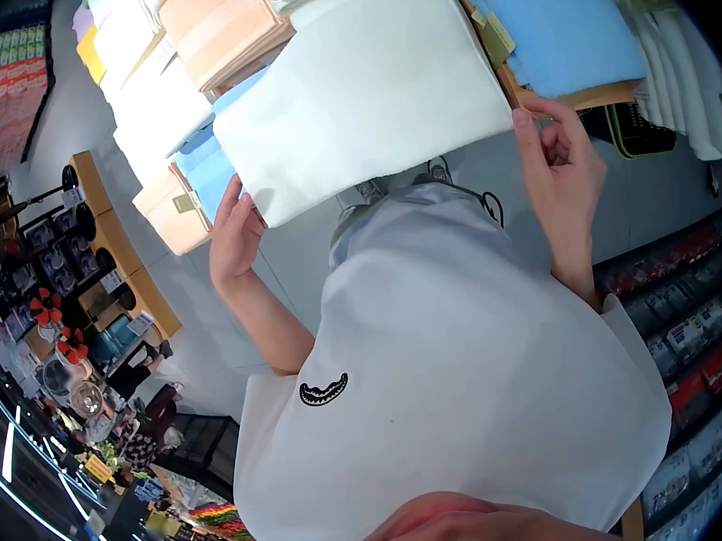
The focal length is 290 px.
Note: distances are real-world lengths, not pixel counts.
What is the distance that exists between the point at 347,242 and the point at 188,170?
1.179 feet

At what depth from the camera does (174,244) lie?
562mm

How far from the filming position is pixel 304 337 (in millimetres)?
464

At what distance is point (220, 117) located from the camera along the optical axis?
0.30m

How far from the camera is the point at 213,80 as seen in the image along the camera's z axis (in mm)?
281

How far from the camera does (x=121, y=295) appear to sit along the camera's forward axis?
6.566ft

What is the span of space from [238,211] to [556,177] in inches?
12.94

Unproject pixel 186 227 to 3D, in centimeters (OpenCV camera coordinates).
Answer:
(-37.5, -9.8, 53.5)

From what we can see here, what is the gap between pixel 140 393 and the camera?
2299 mm

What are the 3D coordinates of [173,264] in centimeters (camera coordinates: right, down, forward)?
(-147.6, -6.2, 190.8)

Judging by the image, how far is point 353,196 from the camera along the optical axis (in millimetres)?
1422

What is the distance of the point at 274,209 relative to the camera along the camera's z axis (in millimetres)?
337

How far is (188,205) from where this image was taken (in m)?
0.50

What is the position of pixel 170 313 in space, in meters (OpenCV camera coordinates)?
(-1.709, 0.374, 2.138)

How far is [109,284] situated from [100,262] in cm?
24.9
